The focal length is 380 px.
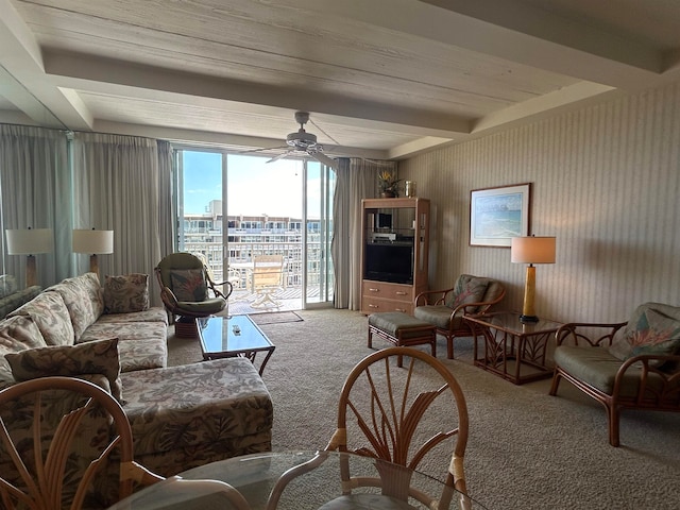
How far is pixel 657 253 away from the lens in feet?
9.82

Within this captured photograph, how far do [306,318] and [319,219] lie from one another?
1.68m

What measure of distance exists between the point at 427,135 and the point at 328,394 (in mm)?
3213

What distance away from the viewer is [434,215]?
5.59 m

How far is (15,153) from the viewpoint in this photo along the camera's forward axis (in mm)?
3801

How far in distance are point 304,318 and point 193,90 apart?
11.3 feet

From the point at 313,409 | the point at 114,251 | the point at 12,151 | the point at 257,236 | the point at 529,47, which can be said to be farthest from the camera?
the point at 257,236

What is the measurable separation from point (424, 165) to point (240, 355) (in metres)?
4.02

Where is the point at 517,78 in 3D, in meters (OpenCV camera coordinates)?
(1.48, -1.47, 3.12)

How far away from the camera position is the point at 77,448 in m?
1.66

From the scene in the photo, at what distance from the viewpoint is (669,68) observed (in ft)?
8.54

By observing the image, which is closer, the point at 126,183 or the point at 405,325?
the point at 405,325

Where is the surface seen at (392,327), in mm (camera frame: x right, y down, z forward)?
(533, 738, 3814)

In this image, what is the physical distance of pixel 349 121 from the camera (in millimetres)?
3998

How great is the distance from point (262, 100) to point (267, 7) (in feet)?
4.42

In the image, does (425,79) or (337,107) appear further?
(337,107)

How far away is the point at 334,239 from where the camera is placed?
623 centimetres

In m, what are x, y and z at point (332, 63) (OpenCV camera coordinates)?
(-0.06, -1.48, 2.91)

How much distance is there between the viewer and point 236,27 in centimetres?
238

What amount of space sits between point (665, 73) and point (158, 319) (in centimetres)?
472

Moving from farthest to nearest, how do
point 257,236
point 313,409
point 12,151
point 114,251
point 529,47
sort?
point 257,236, point 114,251, point 12,151, point 313,409, point 529,47

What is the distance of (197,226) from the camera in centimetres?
558

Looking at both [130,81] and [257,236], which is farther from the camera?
[257,236]
